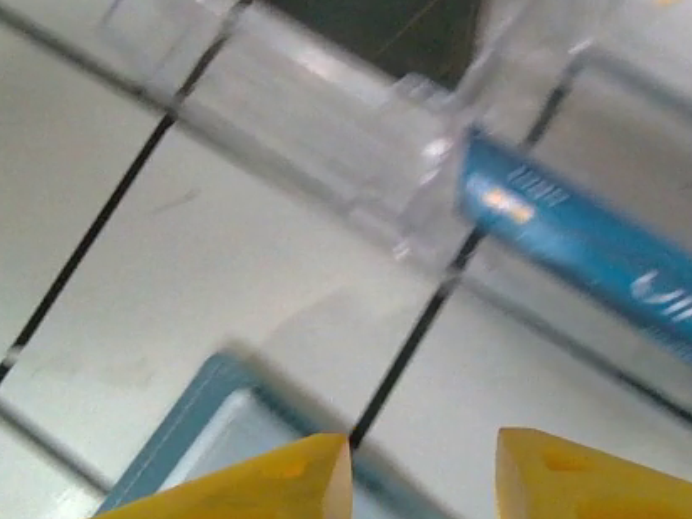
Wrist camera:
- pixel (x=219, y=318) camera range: 8 inches
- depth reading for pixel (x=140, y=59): 8 inches
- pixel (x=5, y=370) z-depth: 8 inches
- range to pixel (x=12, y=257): 8 inches
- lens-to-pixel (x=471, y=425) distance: 7 inches
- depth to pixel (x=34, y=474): 8 inches
